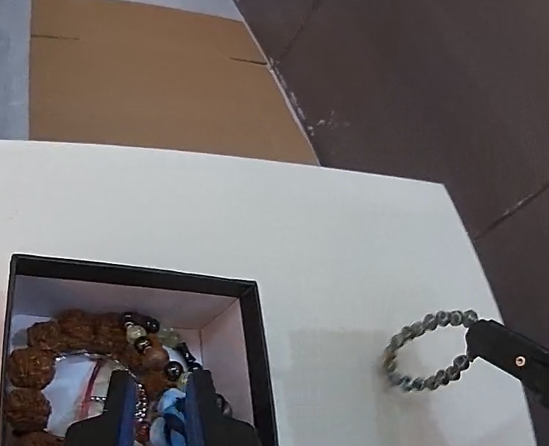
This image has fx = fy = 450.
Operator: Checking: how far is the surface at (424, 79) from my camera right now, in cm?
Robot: 88.0
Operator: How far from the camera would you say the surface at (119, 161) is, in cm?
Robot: 26.8
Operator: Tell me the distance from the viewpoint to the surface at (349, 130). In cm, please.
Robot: 106.6
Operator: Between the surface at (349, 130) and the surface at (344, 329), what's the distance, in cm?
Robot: 84.0
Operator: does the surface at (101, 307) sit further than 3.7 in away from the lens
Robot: yes
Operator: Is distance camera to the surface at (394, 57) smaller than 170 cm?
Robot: yes
